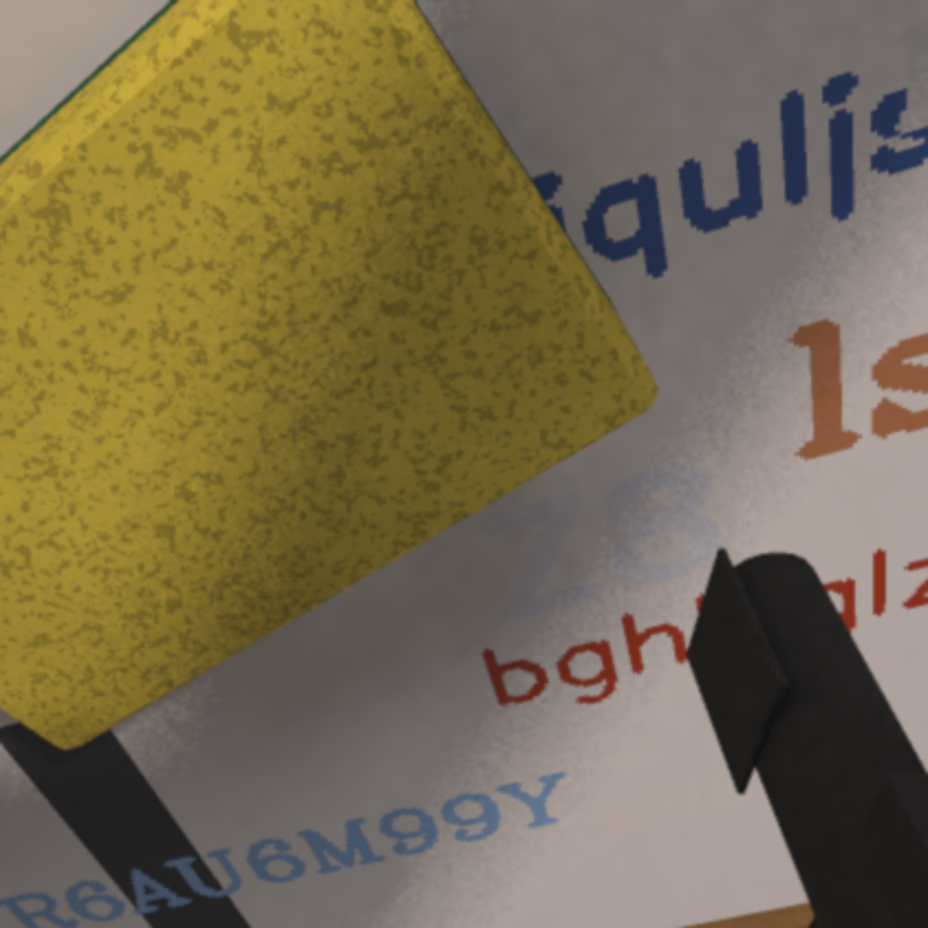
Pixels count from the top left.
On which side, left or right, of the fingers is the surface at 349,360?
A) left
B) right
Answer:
B) right
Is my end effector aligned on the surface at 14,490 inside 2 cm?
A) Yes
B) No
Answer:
B) No
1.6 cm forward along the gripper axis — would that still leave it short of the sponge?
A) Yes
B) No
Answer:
A) Yes
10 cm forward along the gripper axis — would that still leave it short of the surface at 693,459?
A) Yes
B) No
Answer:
B) No
